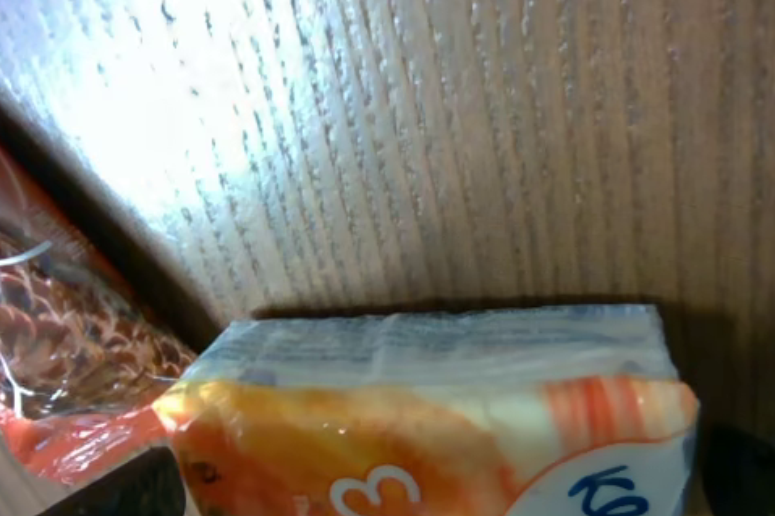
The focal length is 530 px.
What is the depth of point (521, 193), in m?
0.079
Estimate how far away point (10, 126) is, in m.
0.087
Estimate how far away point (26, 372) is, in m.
0.093
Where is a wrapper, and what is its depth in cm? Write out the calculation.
Pixel: (408, 447)
Opposite edges: (174, 446), (692, 440)
Apparent size = √((692 − 174)² + (446 − 440)²) = 518 px
Actual size ≈ 7.0 cm
Depth = focal length × actual size / apparent size = 530 × 7.0 / 518 = 7.2 cm
